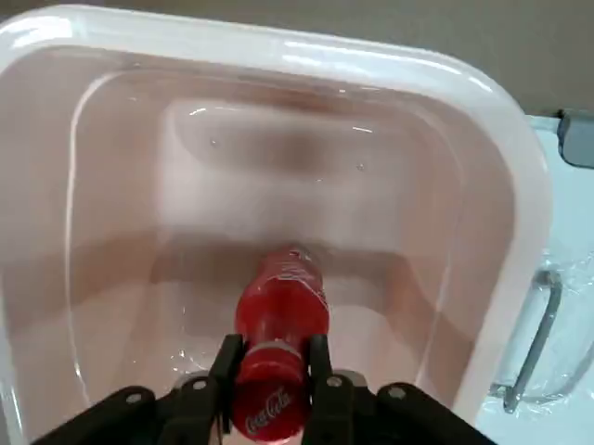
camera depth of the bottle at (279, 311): 17 centimeters
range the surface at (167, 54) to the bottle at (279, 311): 11 centimeters
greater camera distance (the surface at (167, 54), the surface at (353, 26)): the surface at (353, 26)
